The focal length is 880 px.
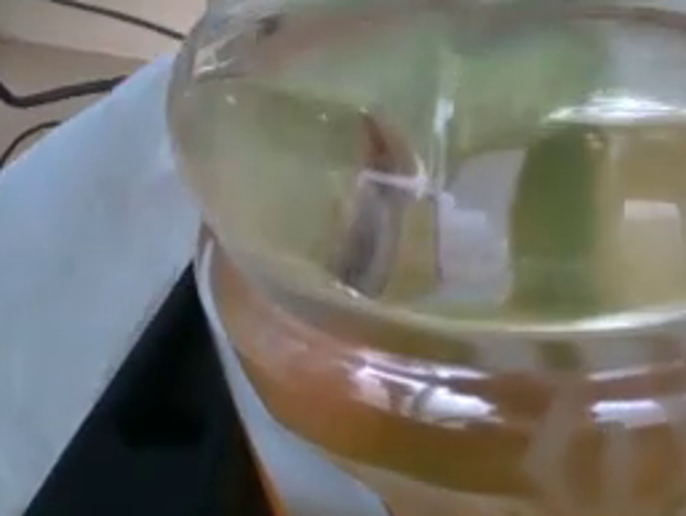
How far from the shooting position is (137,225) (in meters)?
0.257

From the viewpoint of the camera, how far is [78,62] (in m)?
0.564

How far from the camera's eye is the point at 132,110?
24.0 centimetres

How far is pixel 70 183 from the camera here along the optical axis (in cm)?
22.9

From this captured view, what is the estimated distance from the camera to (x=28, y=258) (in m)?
0.223

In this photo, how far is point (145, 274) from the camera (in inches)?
10.75

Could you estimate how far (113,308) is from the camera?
0.872 feet
